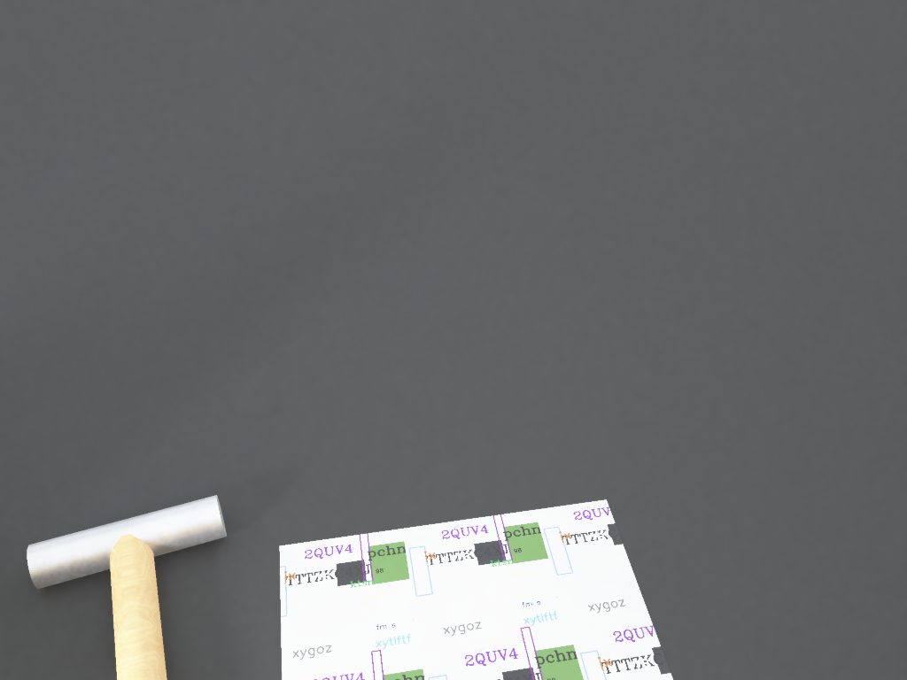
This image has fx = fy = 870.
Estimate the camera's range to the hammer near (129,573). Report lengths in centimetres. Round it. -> around 50 centimetres
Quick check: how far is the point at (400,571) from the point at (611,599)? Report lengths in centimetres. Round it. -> around 13 centimetres
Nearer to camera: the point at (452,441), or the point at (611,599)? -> the point at (611,599)
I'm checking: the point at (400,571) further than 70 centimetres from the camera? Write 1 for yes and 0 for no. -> 0
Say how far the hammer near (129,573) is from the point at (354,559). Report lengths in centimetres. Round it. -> around 13 centimetres
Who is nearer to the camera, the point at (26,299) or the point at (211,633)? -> the point at (211,633)
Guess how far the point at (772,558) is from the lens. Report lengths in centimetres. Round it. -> around 53 centimetres
